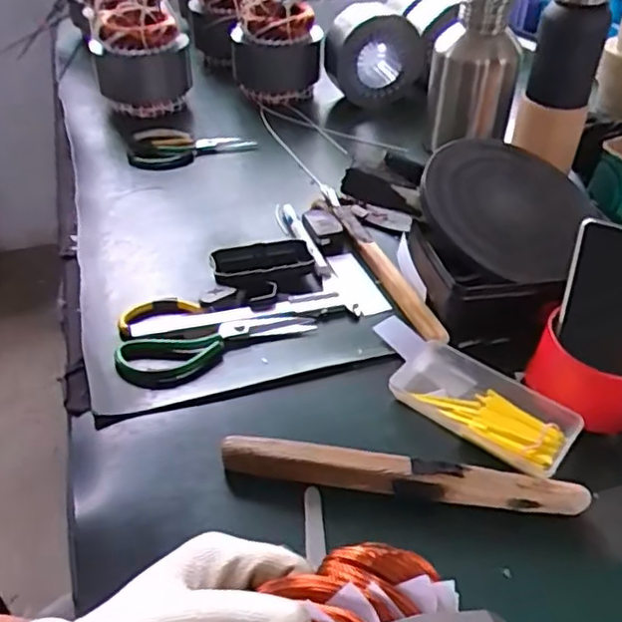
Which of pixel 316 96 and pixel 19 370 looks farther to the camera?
pixel 19 370

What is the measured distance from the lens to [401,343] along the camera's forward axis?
0.64 metres

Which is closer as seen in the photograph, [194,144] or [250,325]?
[250,325]

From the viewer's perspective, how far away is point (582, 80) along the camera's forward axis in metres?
0.77

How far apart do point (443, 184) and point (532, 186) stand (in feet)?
0.33

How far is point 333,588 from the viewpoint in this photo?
10.72 inches

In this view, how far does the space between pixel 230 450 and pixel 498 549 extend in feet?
0.71

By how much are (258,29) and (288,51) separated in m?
0.06

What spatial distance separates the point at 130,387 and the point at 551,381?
1.255 ft

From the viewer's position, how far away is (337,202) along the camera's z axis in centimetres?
83.4

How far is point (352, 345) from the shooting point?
2.087 feet

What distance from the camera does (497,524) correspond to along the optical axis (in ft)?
1.63

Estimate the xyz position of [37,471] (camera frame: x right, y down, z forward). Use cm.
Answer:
(-61.3, 36.1, 144.2)

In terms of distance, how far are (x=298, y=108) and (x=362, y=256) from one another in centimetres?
50.5

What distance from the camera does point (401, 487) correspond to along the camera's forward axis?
1.677 ft

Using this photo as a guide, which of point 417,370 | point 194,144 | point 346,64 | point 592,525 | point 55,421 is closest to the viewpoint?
point 592,525

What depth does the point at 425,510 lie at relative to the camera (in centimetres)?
50.8

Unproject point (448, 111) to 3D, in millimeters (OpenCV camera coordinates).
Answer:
(205, -299, 963)

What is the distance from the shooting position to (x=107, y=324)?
0.65 metres

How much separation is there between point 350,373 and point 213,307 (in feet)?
0.53

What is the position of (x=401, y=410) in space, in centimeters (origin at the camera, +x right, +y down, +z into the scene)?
(8.1, 9.0, 58.1)

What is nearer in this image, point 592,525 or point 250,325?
point 592,525

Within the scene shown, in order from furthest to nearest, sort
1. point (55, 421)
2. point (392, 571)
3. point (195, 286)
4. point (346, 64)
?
1. point (55, 421)
2. point (346, 64)
3. point (195, 286)
4. point (392, 571)
